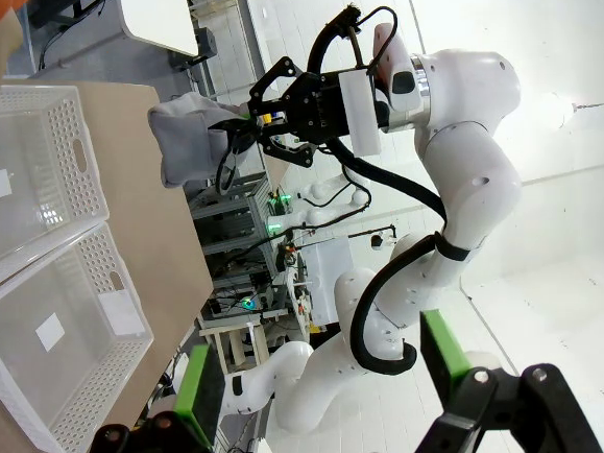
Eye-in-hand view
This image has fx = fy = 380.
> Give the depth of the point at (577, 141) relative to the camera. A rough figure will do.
11 feet
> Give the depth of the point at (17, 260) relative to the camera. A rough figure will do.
1 foot
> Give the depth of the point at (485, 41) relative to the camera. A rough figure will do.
11 feet
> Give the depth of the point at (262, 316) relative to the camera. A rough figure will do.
9 feet
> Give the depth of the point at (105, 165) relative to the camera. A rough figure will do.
2 feet
